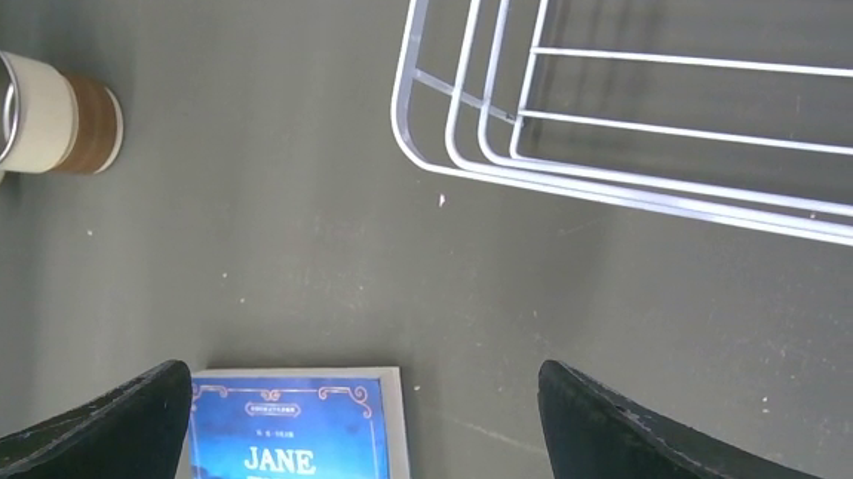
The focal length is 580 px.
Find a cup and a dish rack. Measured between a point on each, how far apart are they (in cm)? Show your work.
Cup: at (17, 114), depth ≈ 33.5 cm
Dish rack: at (488, 73), depth ≈ 26.9 cm
Difference across the image ≈ 26.2 cm
Depth difference = 33.5 - 26.9 = 6.6 cm
Total distance = √(difference across the image² + depth difference²) = √(26.2² + 6.6²) = 27.0 cm
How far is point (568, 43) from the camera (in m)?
0.280
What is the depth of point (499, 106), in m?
0.298
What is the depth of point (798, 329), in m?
0.252
